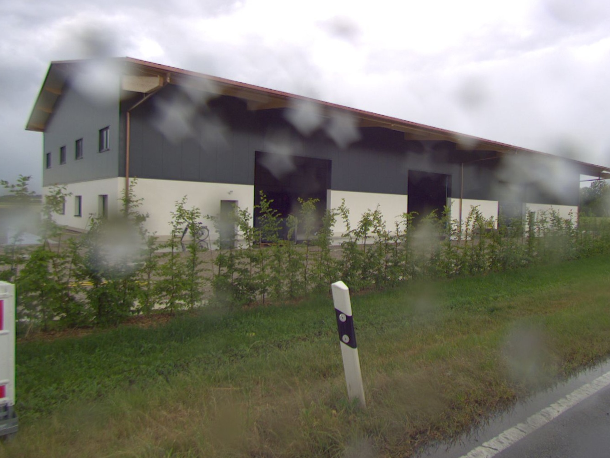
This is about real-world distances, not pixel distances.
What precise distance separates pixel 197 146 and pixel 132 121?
341cm

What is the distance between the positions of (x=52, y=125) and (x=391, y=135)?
26072 millimetres

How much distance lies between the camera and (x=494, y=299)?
31.7ft

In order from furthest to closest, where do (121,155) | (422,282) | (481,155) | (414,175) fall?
(414,175)
(481,155)
(121,155)
(422,282)

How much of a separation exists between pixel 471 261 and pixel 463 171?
29512 mm

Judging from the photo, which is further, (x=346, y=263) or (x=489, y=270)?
(x=489, y=270)

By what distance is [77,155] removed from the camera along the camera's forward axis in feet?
97.0

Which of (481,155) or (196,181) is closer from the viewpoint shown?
(196,181)

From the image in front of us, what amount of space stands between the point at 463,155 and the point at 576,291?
3178 centimetres

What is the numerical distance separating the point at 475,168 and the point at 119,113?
1219 inches

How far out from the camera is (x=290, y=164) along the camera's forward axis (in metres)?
54.9

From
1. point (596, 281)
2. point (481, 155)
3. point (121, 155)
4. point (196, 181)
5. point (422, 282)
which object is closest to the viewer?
point (422, 282)

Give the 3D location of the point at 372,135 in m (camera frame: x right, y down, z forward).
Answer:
(4.94, -6.48, 32.38)

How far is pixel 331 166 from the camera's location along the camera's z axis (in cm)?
3022

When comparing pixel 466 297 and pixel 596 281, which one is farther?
pixel 596 281

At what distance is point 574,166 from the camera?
50.2 metres

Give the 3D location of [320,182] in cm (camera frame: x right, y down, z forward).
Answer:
(210, -576, 5773)

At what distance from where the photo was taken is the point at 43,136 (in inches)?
1524

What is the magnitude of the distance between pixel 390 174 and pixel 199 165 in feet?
50.2

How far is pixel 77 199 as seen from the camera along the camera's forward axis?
2974cm

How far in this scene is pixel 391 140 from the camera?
33.7m

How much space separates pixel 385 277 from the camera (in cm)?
1202

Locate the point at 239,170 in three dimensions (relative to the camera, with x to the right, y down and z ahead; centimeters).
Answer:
(-371, -322, 2601)
